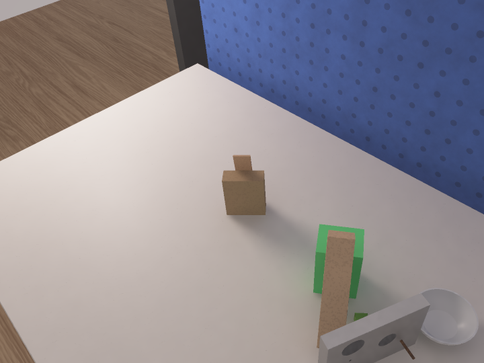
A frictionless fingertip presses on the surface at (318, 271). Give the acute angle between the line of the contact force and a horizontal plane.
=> 0 degrees
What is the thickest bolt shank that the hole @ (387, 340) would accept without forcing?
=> 4 cm
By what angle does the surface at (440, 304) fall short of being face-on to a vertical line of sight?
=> 45 degrees
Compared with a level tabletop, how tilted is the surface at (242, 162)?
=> 76 degrees
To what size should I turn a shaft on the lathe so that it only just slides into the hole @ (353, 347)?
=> 4 cm
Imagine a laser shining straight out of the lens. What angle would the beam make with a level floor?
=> 43 degrees
